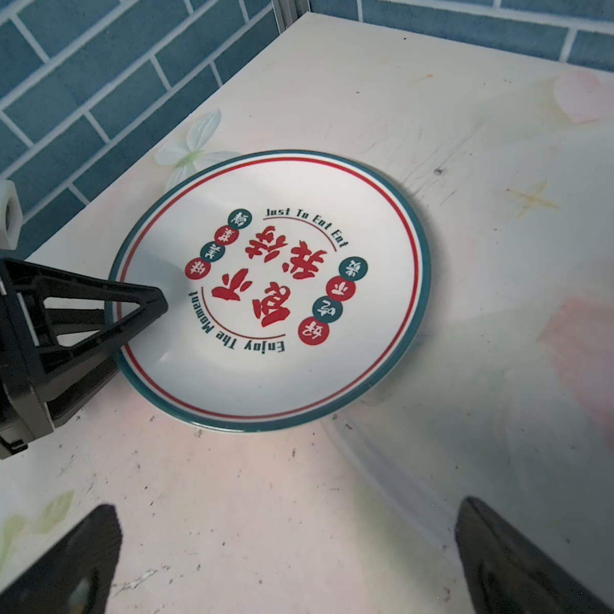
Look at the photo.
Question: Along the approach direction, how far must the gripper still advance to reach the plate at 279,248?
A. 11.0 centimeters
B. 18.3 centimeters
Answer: B

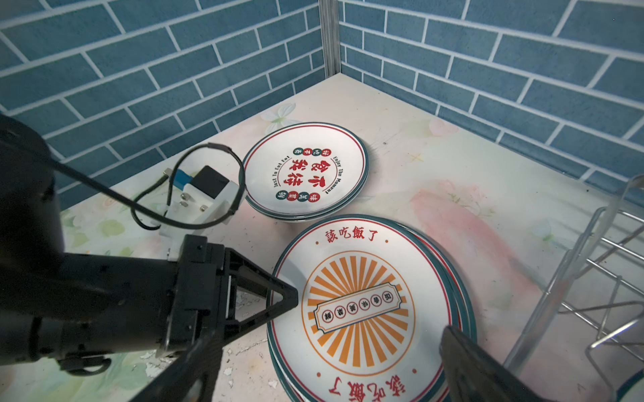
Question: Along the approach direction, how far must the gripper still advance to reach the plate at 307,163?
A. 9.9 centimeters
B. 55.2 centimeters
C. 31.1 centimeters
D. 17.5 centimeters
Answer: C

